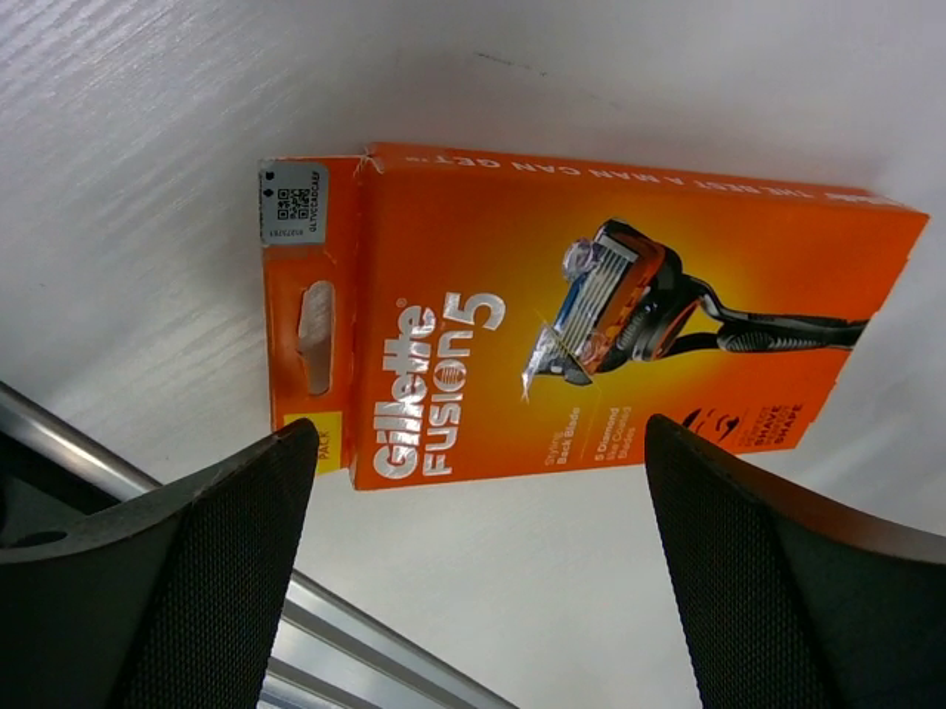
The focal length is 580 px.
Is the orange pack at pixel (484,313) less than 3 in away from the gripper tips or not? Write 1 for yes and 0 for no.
1
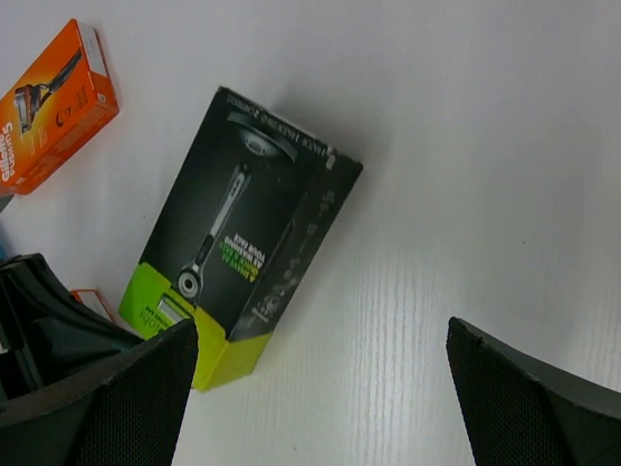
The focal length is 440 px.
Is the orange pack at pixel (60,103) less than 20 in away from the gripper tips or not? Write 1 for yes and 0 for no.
1
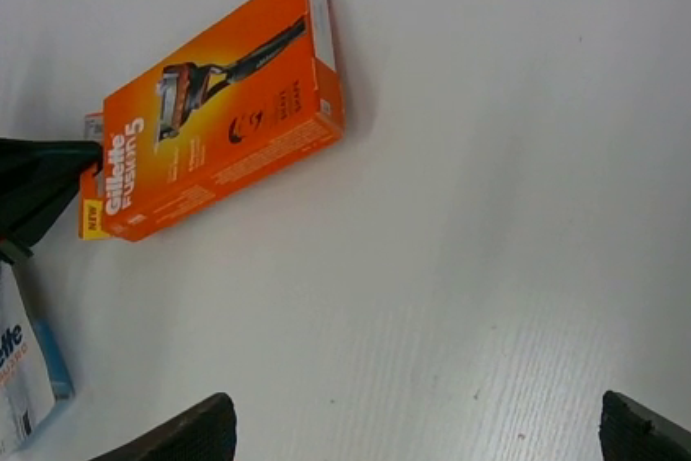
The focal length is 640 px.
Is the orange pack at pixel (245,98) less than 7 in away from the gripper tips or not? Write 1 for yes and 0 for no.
0
